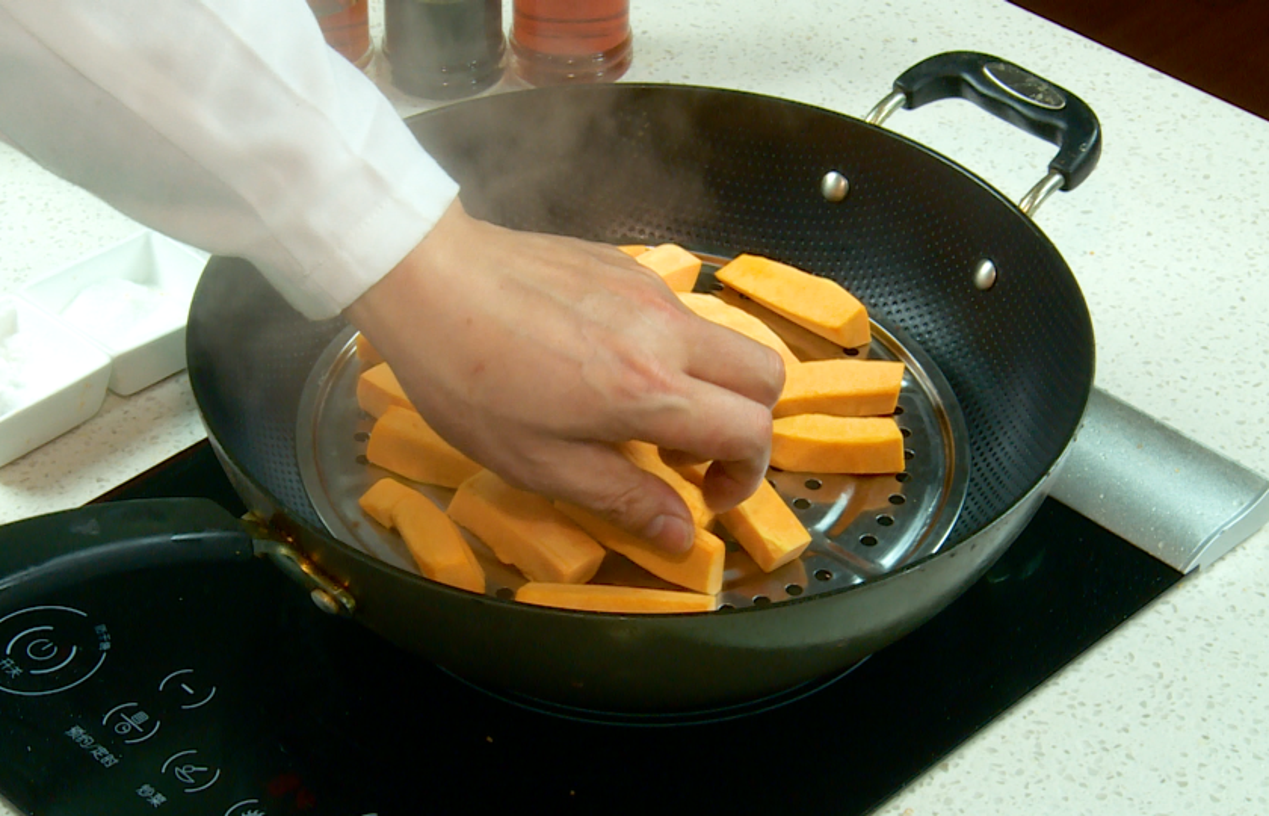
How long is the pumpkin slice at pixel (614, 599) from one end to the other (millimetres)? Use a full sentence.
Measured along its longest side, the pumpkin slice at pixel (614, 599) is about 68 millimeters.
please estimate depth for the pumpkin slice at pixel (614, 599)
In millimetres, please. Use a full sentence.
The picture puts the pumpkin slice at pixel (614, 599) at a depth of 618 millimeters.
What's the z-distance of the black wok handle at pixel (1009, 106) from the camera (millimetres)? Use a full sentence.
From where the picture was taken, the black wok handle at pixel (1009, 106) is about 760 millimeters away.
